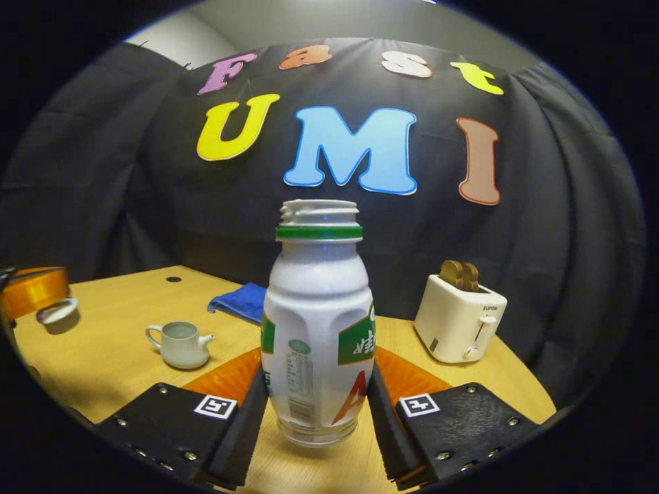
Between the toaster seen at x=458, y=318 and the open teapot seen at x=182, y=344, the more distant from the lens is the toaster.
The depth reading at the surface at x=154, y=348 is 243 millimeters.
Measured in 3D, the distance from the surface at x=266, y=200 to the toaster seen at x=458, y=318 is 555 millimeters.
